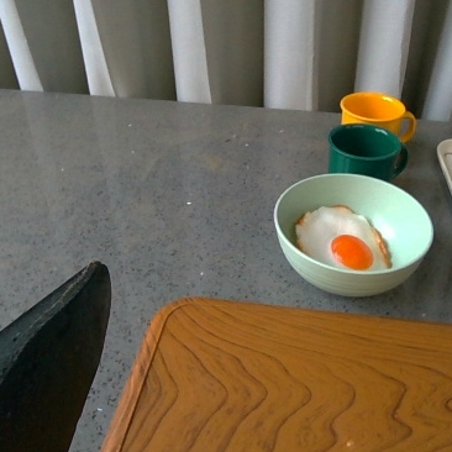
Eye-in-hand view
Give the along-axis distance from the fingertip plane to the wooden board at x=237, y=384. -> 5.3 in forward.
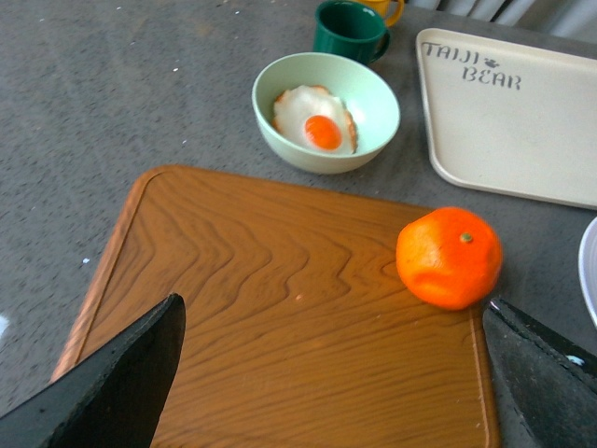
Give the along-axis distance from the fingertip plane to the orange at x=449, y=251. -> 5.1 in forward.
